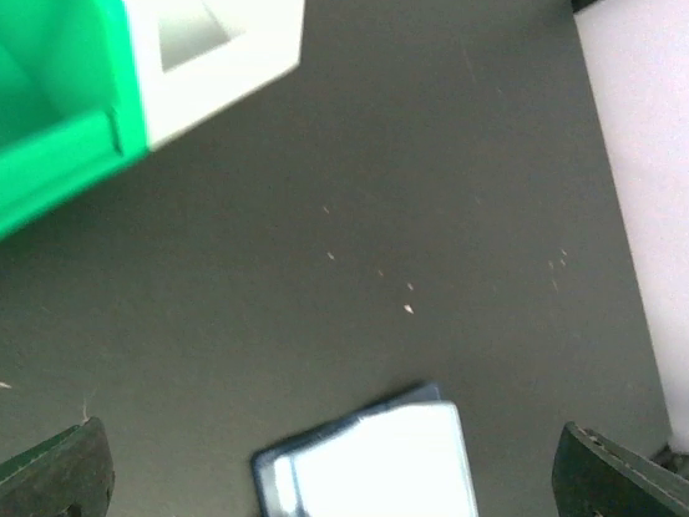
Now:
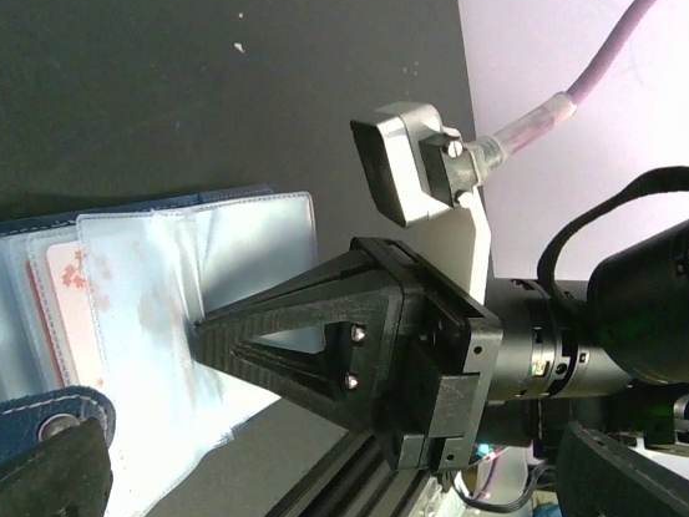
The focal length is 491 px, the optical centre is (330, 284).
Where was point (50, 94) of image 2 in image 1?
[304, 380]
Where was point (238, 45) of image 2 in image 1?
[409, 307]
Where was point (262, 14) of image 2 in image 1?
[426, 278]
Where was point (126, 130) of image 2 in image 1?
[340, 389]
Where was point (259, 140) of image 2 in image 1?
[422, 368]
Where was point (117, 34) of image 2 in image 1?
[337, 332]
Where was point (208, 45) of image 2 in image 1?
[389, 316]
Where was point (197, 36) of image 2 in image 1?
[382, 313]
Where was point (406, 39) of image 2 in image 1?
[553, 237]
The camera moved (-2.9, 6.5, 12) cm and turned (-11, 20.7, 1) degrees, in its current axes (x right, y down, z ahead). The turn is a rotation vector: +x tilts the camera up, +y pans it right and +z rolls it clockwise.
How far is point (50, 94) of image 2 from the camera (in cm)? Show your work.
Match in image 1: (304, 380)
Lens distortion: small
With the camera's turn undone = (304, 380) rotated by (11, -20.7, -1) degrees = (117, 290)
Shift in y = 290 - 94 = 196 px
Pixels from centre = 290 - 284 = 6 px
Depth = (focal length * move down - pixels from centre * move ahead) / shift = (491 * 6.5 - 6 * 12) / 196 = (3191.5 - 72) / 196 = 3119.5 / 196 = 15.9 cm
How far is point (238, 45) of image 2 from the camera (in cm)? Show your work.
Match in image 1: (409, 307)
Lens distortion: small
With the camera's turn undone = (409, 307) rotated by (11, -20.7, -1) degrees = (228, 211)
Shift in y = 211 - 45 = 166 px
Pixels from centre = 211 - 284 = -73 px
Depth = (focal length * move down - pixels from centre * move ahead) / shift = (491 * 6.5 - (-73) * 12) / 166 = (3191.5 - (-876)) / 166 = 4067.5 / 166 = 24.5 cm
